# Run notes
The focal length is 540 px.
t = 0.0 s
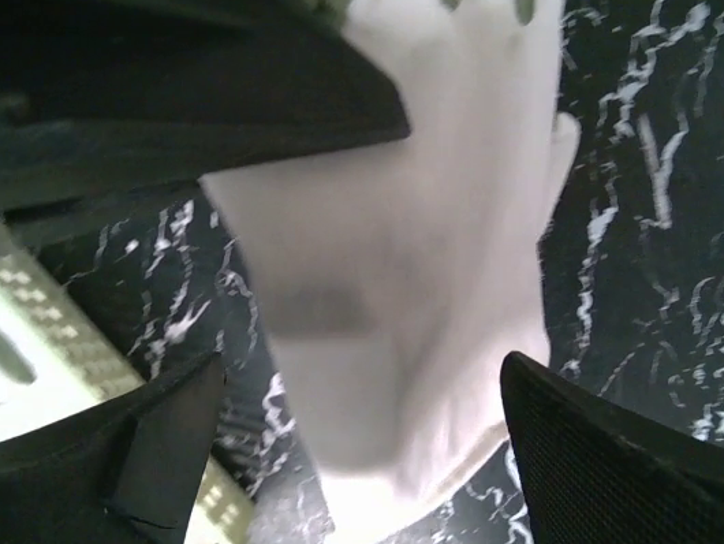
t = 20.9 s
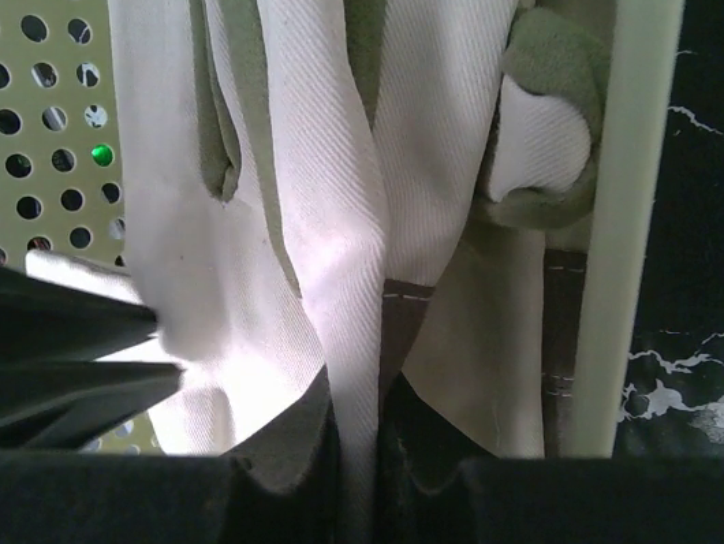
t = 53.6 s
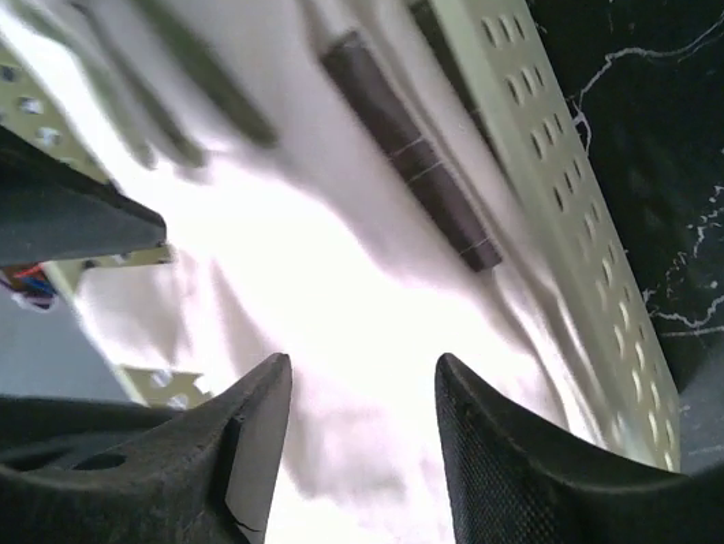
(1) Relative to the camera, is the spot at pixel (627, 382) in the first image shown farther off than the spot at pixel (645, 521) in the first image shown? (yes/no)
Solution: Yes
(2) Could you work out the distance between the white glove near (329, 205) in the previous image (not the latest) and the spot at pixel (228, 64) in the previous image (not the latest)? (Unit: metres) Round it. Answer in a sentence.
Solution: The white glove near (329, 205) in the previous image (not the latest) and the spot at pixel (228, 64) in the previous image (not the latest) sit about 0.05 m from each other.
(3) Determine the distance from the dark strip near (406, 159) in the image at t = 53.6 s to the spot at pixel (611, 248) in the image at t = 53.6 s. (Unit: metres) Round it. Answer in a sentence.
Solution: The distance of the dark strip near (406, 159) in the image at t = 53.6 s from the spot at pixel (611, 248) in the image at t = 53.6 s is about 0.08 m.
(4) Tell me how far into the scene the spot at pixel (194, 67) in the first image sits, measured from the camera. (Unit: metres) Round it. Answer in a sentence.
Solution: Seen from the camera, the spot at pixel (194, 67) in the first image lies at a depth of 0.09 m.
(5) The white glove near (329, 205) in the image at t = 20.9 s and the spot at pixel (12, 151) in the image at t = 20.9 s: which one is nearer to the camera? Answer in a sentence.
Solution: When the white glove near (329, 205) in the image at t = 20.9 s and the spot at pixel (12, 151) in the image at t = 20.9 s are compared by distance to the camera, the closer is the white glove near (329, 205) in the image at t = 20.9 s.
